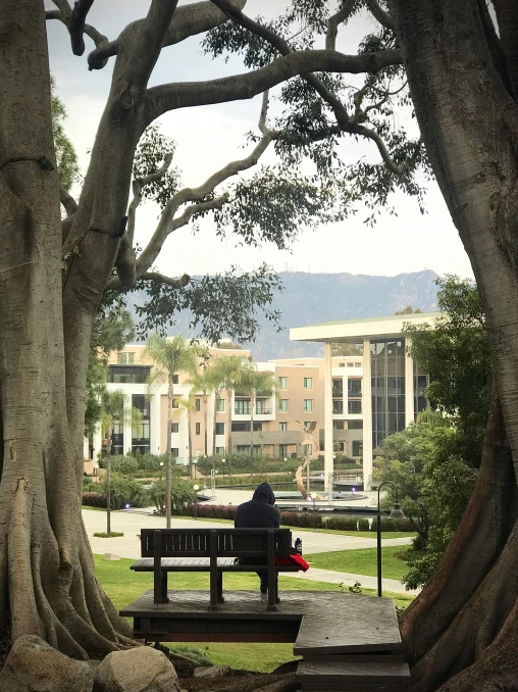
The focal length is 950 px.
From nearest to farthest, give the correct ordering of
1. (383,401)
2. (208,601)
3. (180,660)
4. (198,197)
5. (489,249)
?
(489,249)
(208,601)
(180,660)
(198,197)
(383,401)

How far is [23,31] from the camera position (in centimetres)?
889

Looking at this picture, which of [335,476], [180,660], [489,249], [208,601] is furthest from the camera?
[335,476]

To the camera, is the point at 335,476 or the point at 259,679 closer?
the point at 259,679

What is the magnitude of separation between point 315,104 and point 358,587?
7.34 m

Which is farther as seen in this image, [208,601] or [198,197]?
[198,197]

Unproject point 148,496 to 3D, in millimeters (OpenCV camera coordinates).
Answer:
(-5238, 7121, 45128)

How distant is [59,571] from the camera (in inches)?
316

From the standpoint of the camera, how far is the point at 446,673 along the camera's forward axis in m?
6.52

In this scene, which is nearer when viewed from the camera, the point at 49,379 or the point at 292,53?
the point at 49,379

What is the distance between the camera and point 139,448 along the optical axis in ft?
234

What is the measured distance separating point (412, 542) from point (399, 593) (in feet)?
31.1

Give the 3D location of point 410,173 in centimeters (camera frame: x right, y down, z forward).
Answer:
(252, -288, 1591)

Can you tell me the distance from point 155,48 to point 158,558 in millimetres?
4695

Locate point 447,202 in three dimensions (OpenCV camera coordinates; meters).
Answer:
(1.35, -1.03, 6.84)

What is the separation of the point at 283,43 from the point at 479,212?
601 cm

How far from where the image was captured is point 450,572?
7002mm

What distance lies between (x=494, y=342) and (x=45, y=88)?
494 centimetres

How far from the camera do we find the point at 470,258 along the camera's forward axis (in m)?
6.74

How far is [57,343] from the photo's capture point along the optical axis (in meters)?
8.57

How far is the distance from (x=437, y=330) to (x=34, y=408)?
8697 millimetres

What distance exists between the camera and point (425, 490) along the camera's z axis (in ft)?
57.8

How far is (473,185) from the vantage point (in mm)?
6675
